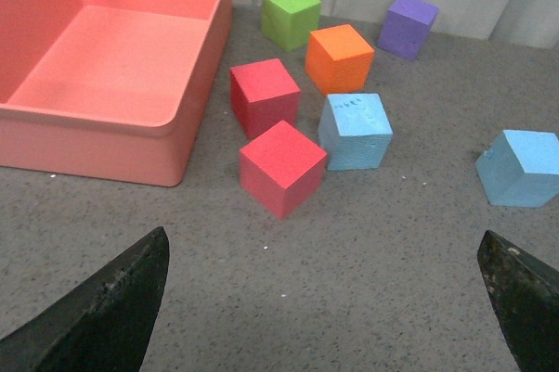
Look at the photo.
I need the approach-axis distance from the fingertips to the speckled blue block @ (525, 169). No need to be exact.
9 inches ahead.
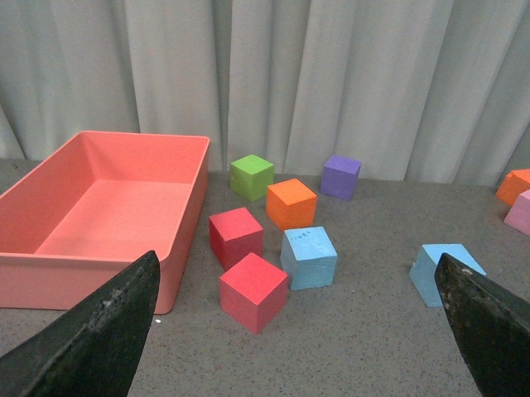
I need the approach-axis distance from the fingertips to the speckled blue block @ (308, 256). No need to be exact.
10 inches ahead.
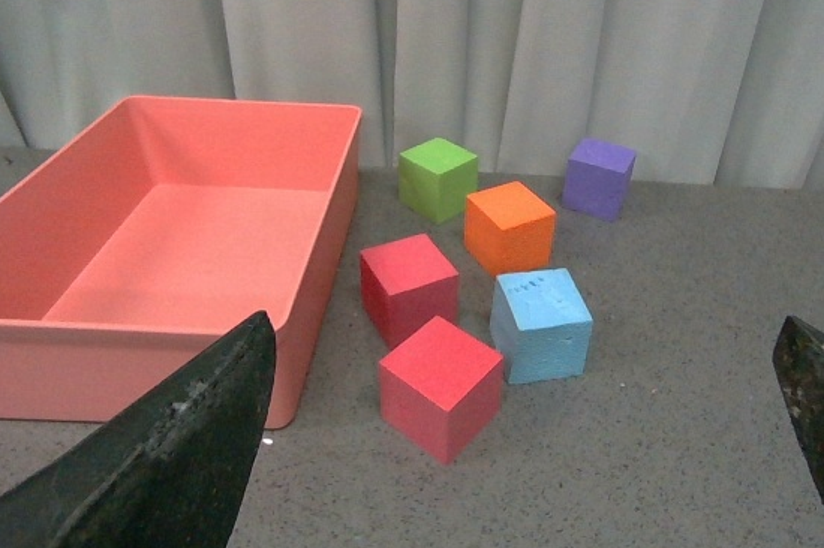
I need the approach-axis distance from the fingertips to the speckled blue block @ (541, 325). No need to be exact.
10 inches ahead.
